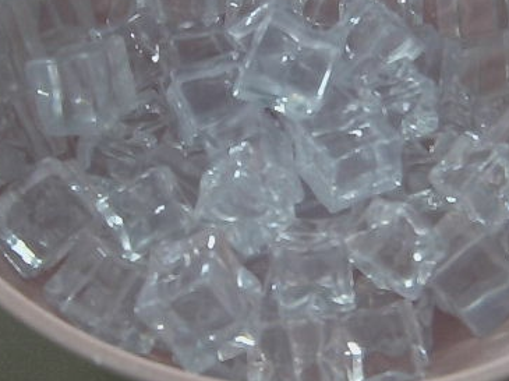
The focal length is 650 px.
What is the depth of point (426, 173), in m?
0.192
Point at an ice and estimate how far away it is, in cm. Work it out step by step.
Position in the image: (200, 296)
Edge pixels: (157, 246), (240, 353)
Size in the image = √((240 - 157)² + (353 - 246)²) = 135 px
True size ≈ 3.4 cm
Distance from the camera = focal length · true size / size in the image = 650 · 3.4 / 135 = 16.4 cm
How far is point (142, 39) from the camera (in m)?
0.209
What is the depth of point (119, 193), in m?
0.177
